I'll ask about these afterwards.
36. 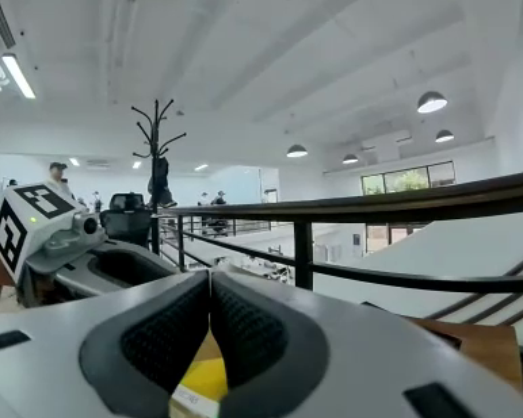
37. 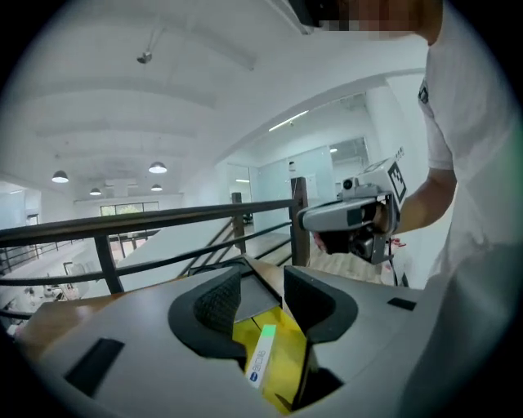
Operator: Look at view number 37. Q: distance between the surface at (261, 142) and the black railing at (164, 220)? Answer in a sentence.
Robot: The 3D distance between the surface at (261, 142) and the black railing at (164, 220) comes to 5.47 m.
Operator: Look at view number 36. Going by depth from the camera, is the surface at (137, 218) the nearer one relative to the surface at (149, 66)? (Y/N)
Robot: Y
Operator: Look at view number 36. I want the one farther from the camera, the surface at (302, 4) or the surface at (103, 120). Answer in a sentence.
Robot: Depth comparison of the surface at (302, 4) and the surface at (103, 120): the farther is the surface at (103, 120).
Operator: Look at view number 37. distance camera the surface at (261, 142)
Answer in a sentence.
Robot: The surface at (261, 142) appears at a camera distance of 5.03 m.
